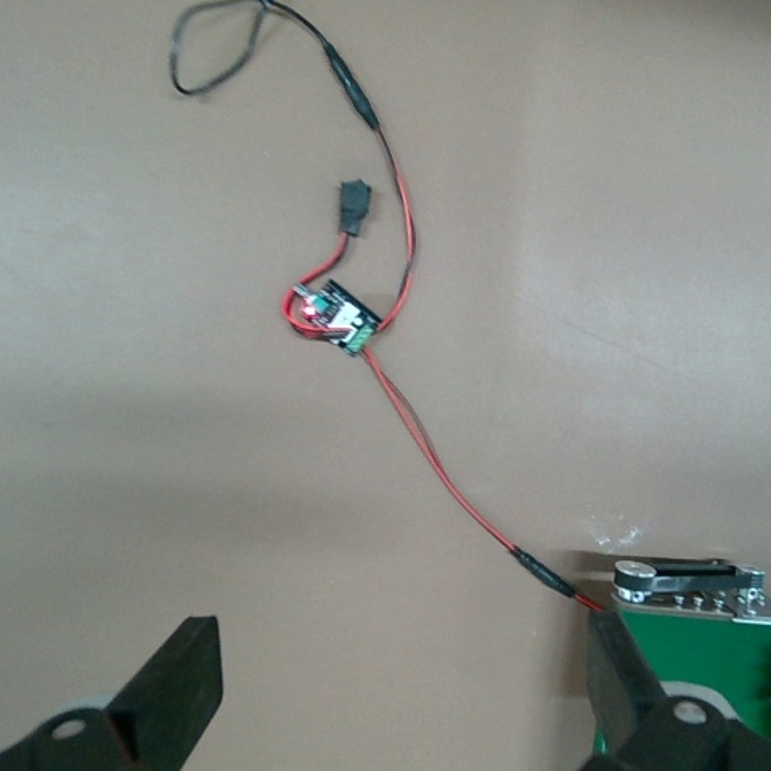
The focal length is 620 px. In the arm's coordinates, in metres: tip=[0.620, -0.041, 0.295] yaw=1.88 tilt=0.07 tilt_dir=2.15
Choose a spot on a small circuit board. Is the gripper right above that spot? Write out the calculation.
Small circuit board: at (333, 309)
Where the gripper would land: (405, 447)
Offset right in the picture ≈ -0.050 m
Offset up in the picture ≈ 0.104 m
Picture right, in the arm's axes = (cos(yaw), sin(yaw)) = (cos(1.88), sin(1.88)) = (-0.304, 0.953)
Picture up, in the arm's axes = (-sin(yaw), cos(yaw)) = (-0.953, -0.304)
Move = offset right × picture right + offset up × picture up = -0.050 × (-0.304, 0.953) + 0.104 × (-0.953, -0.304) = (-0.084, -0.079) m
New position = tip + move = (0.620, -0.041) + (-0.084, -0.079) = (0.536, -0.120) m
Length of the move = √((-0.084)² + (-0.079)²) = 0.115 m
Lined up (within 0.02 m)? 0.115 ≥ 0.02, so no
